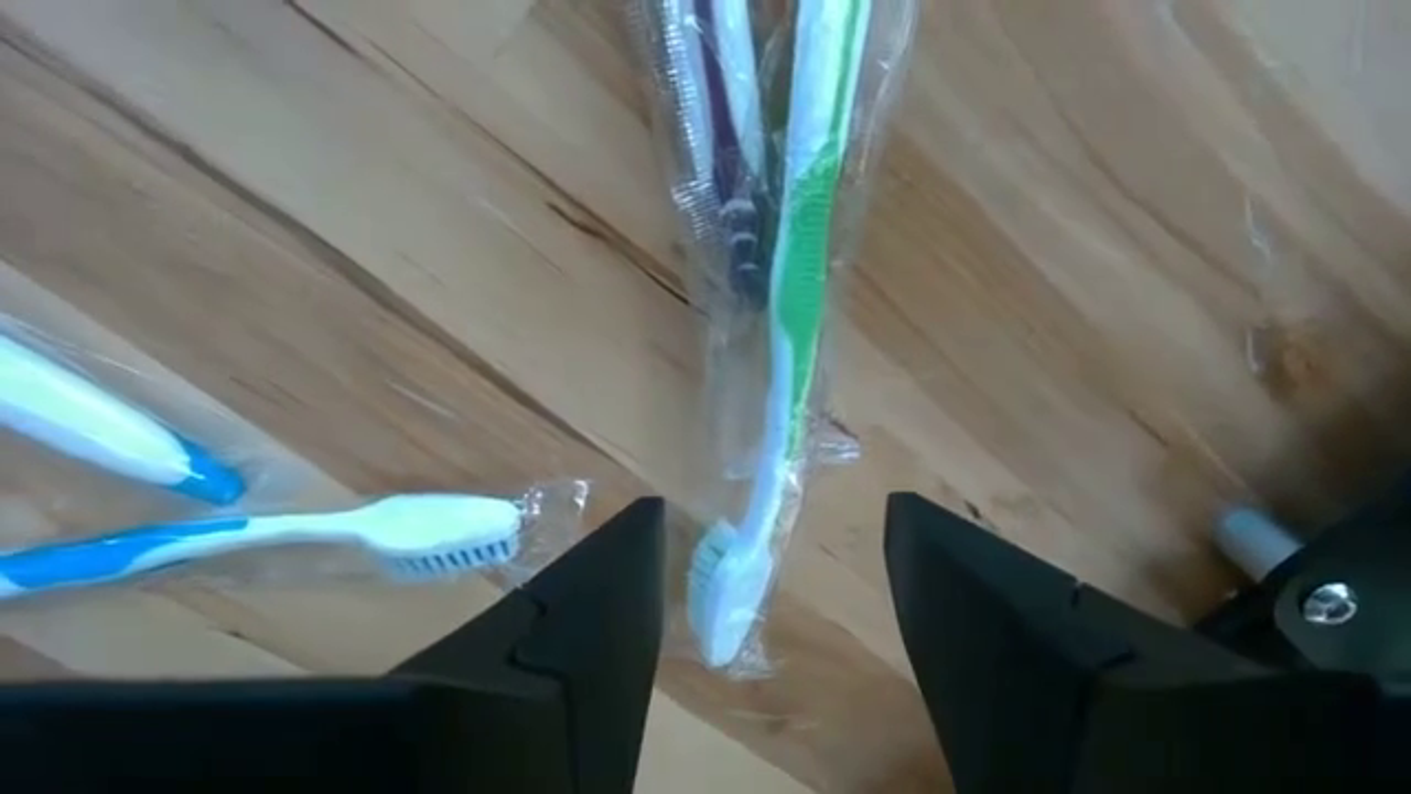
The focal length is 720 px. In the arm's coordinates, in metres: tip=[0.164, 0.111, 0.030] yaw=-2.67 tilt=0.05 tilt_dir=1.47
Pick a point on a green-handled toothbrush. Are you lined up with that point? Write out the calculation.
Green-handled toothbrush: pixel (777, 331)
Going straight down, the gripper lands at: (781, 438)
Gap right in the image ≈ -0.002 m
Gap up in the image ≈ 0.020 m
Image right, in the arm's axes = (cos(yaw), sin(yaw)) = (cos(-2.67), sin(-2.67)) = (-0.891, -0.454)
Image up, in the arm's axes = (-sin(yaw), cos(yaw)) = (0.454, -0.891)
Move = gap right × image right + gap up × image up = -0.002 × (-0.891, -0.454) + 0.020 × (0.454, -0.891) = (0.011, -0.017) m
New position = tip + move = (0.164, 0.111) + (0.011, -0.017) = (0.175, 0.094) m
Distance to move = √(0.011² + (-0.017)²) = 0.02025 m
Lined up (within 0.02 m)? 0.02025 ≥ 0.02, so no
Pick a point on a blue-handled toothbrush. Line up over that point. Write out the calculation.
Blue-handled toothbrush: pixel (267, 541)
Going straight down, the gripper lands at: (781, 438)
Gap right in the image ≈ -0.109 m
Gap up in the image ≈ -0.029 m
Image right, in the arm's axes = (cos(yaw), sin(yaw)) = (cos(-2.67), sin(-2.67)) = (-0.891, -0.454)
Image up, in the arm's axes = (-sin(yaw), cos(yaw)) = (0.454, -0.891)
Move = gap right × image right + gap up × image up = -0.109 × (-0.891, -0.454) + (-0.029) × (0.454, -0.891) = (0.084, 0.075) m
New position = tip + move = (0.164, 0.111) + (0.084, 0.075) = (0.248, 0.186) m
Distance to move = √(0.084² + 0.075²) = 0.113 m
Lined up already (within 0.02 m)? 0.113 ≥ 0.02, so no
